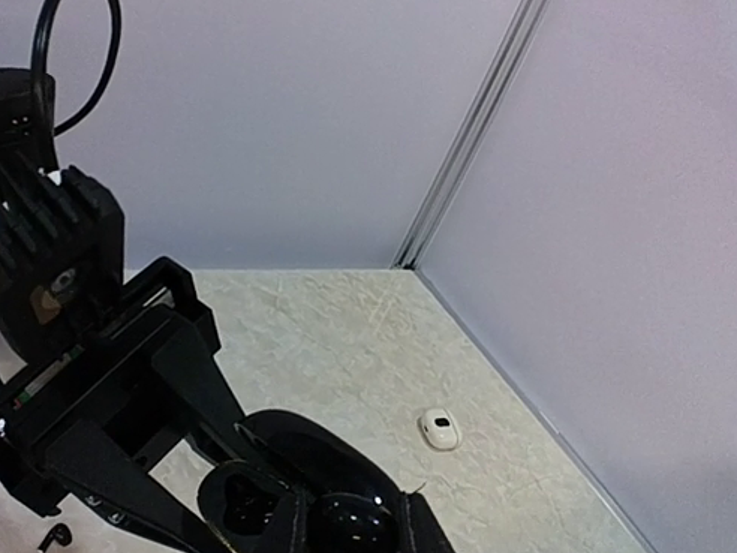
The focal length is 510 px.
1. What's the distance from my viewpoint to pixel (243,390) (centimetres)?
Maybe 52.4 centimetres.
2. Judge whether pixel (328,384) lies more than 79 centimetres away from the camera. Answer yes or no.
No.
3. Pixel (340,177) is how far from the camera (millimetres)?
It's roughly 752 millimetres from the lens.
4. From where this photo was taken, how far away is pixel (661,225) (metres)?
Close to 0.576 metres.
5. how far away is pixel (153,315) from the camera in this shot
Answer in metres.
0.161 metres from the camera.
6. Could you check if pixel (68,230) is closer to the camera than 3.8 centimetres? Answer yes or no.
No.
